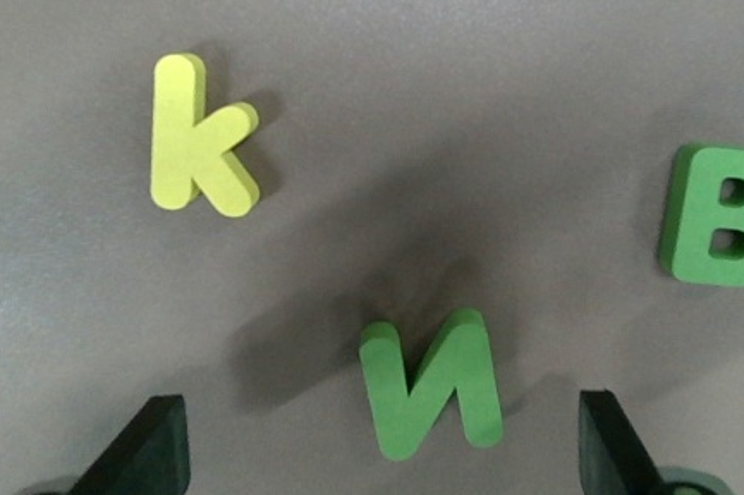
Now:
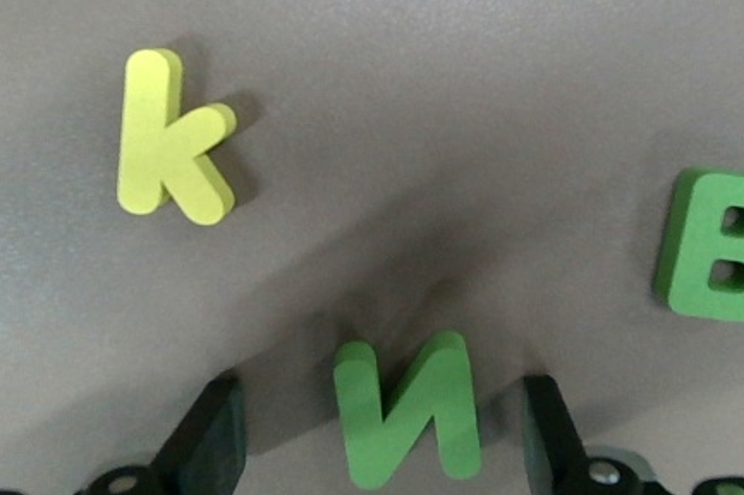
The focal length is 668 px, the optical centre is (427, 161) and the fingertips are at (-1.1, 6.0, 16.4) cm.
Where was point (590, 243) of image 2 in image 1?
[596, 218]
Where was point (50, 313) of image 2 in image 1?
[90, 307]
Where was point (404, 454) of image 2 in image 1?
[429, 426]
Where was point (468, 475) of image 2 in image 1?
[491, 443]
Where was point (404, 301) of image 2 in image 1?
[423, 282]
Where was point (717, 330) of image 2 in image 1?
[719, 296]
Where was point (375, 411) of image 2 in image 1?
[401, 387]
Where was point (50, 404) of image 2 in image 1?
[93, 394]
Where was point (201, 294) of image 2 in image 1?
[231, 283]
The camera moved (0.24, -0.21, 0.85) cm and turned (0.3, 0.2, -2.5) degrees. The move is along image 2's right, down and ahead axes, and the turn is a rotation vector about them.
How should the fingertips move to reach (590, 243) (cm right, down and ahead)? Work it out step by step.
Match in image 1: (596, 218)
Lens distortion: small
Without the rotation = (596, 218) rotated by (-0.3, -0.2, 2.5) degrees = (591, 229)
Disparity in y = 229 − 243 = -14 px
Pixels from centre = 229 − 161 = 68 px
Depth = (focal length × move down − pixels from centre × move ahead) ÷ disparity = (668 × (-0.21) − 68 × 0.85) ÷ (-14) = (-140.28 − 57.8) ÷ (-14) = -198.08 ÷ (-14) = 14.1 cm
Right of the camera = (x − centre x) × depth ÷ focal length = (590 − 427) × 14.1 ÷ 668 = 3.4 cm
Down from the camera = (y − centre y) × depth ÷ focal length = (243 − 161) × 14.1 ÷ 668 = 1.7 cm
From the fingertips = (right, down, depth) − fingertips = (3.4, 1.7, 14.1) − (-1.1, 6.0, 16.4) = (4.5, -4.3, -2.3) cm
Would closing now pinch that exact spot? no
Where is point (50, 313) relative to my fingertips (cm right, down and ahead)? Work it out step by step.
Match in image 1: (90, 307)
Lens distortion: small
Without the rotation = (90, 307) rotated by (-0.3, -0.2, 2.5) degrees = (81, 296)
Disparity in x = 81 − 50 = 31 px
Pixels from centre = 81 − 427 = -346 px
Depth = (focal length × move right − pixels from centre × move ahead) ÷ disparity = (668 × 0.24 − (-346) × 0.85) ÷ 31 = (160.32 − (-294.1)) ÷ 31 = 454.42 ÷ 31 = 14.7 cm
Right of the camera = (x − centre x) × depth ÷ focal length = (50 − 427) × 14.7 ÷ 668 = -8.3 cm
Down from the camera = (y − centre y) × depth ÷ focal length = (313 − 161) × 14.7 ÷ 668 = 3.3 cm
From the fingertips = (right, down, depth) − fingertips = (-8.3, 3.3, 14.7) − (-1.1, 6.0, 16.4) = (-7.2, -2.7, -1.7) cm
Would closing now pinch that exact spot? no
